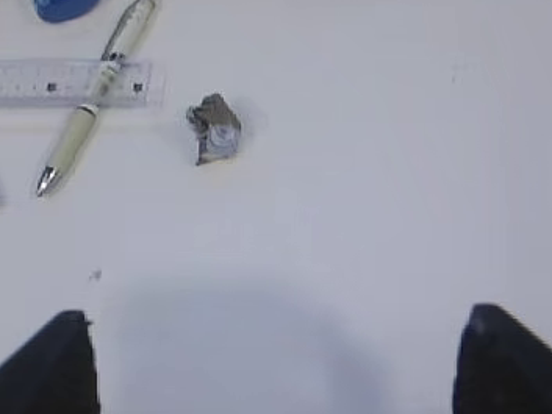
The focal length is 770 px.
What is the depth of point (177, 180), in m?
0.411
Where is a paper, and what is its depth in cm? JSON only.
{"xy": [215, 128], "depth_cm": 39.0}
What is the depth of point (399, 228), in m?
0.385
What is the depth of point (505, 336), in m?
0.104
